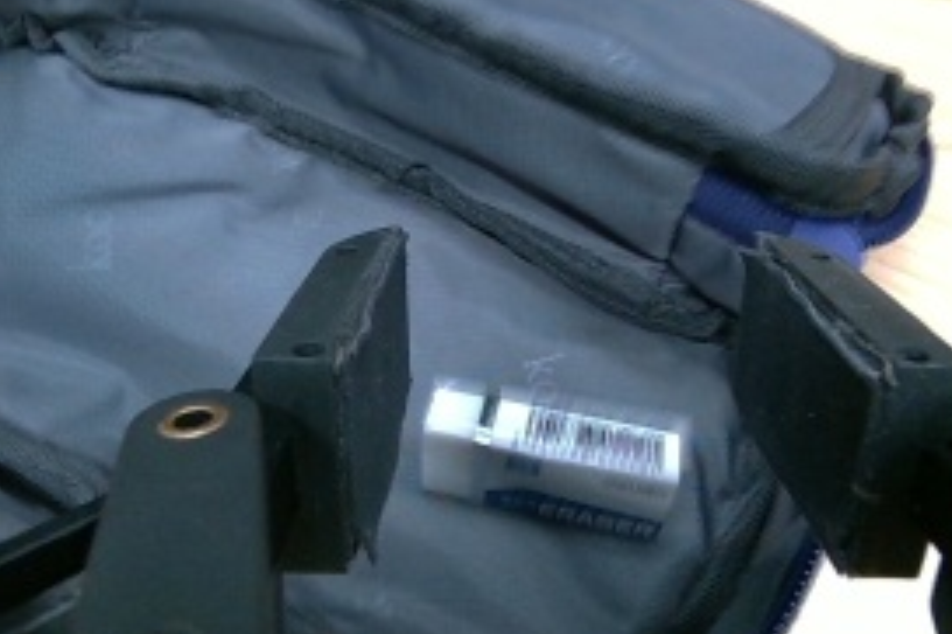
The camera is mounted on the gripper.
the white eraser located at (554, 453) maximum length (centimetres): 4.3
